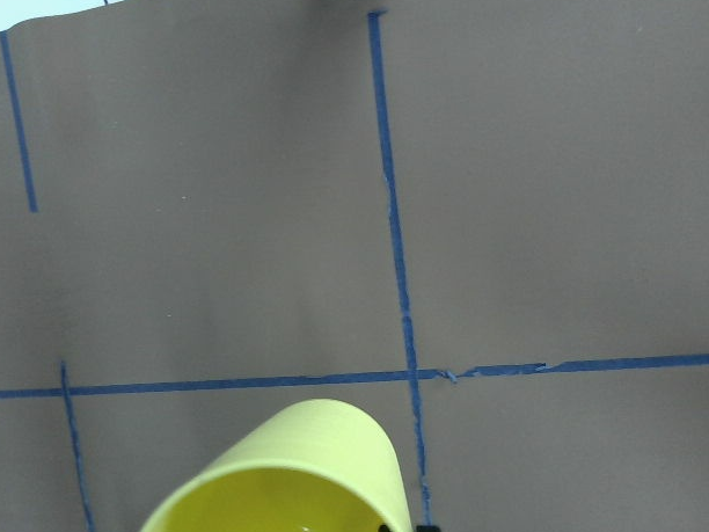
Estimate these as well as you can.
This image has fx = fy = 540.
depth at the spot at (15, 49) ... 57.4 centimetres.
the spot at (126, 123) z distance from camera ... 56.0 centimetres.
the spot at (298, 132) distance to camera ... 52.1 centimetres.
